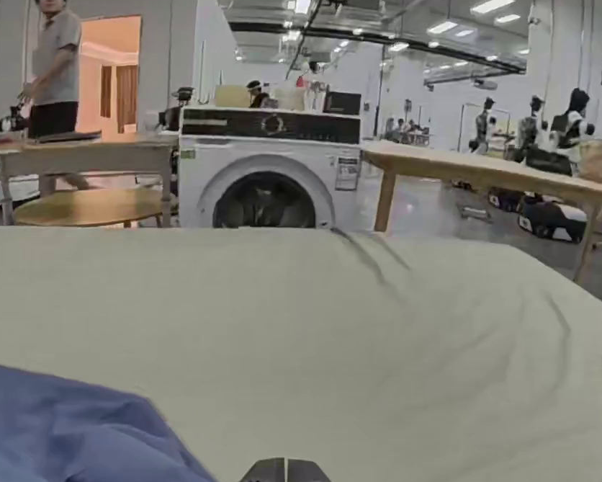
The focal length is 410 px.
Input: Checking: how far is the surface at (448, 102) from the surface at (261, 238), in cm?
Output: Roughly 741.4 centimetres.
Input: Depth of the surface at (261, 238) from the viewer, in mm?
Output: Roughly 840 millimetres.
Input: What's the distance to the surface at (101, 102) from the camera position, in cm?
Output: Roughly 583.1 centimetres.
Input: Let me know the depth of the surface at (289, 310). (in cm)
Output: Roughly 53.1 centimetres.
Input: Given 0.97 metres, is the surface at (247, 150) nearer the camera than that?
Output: No.
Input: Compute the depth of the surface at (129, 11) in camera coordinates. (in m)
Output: Roughly 5.214 metres.
